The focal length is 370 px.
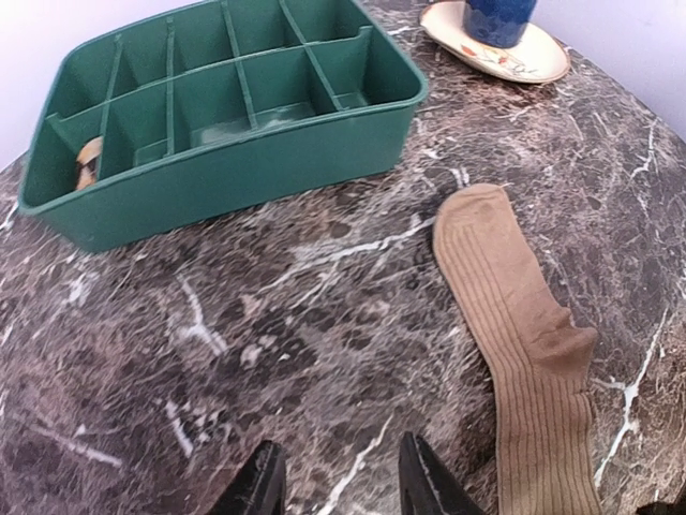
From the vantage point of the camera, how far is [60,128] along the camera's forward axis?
9.89 inches

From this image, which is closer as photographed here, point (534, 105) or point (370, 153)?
point (370, 153)

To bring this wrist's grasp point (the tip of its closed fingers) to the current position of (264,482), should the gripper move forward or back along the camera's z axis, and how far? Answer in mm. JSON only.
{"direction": "back", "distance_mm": 22}

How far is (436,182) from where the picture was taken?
0.295 metres

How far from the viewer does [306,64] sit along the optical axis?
29.2 centimetres

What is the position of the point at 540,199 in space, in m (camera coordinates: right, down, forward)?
(0.184, -0.053, 0.290)

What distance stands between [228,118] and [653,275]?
0.427 metres

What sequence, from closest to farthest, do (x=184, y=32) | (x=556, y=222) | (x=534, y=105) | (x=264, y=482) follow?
1. (x=264, y=482)
2. (x=556, y=222)
3. (x=184, y=32)
4. (x=534, y=105)

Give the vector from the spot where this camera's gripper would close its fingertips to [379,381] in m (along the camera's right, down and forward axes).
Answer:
(0.027, 0.024, 0.132)

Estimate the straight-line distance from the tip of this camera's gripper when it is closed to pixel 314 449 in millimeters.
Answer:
130

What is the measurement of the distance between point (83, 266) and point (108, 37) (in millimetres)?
240

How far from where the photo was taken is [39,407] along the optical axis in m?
0.205

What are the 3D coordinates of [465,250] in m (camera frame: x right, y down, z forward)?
(0.099, -0.006, 0.266)

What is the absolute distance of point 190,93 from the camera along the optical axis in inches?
10.93

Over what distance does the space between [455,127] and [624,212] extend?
19.6cm

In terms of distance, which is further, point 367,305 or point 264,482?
point 367,305

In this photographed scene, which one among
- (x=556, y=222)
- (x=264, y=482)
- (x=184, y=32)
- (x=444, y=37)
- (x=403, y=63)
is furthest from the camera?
(x=444, y=37)

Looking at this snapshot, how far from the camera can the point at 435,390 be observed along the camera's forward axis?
221mm

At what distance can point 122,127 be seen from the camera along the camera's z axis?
27.8 cm

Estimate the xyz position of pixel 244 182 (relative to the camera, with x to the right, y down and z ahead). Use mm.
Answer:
(-62, -52, 248)

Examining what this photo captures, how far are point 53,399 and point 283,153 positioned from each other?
254mm

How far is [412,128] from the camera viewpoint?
0.324 metres

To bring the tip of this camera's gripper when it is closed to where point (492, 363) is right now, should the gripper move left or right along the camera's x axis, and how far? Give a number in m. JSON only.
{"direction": "right", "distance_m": 0.105}

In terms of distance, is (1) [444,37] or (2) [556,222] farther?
(1) [444,37]

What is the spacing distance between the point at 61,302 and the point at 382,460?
27.3cm

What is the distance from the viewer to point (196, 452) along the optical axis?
20.1 centimetres

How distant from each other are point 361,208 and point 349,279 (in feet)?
0.197
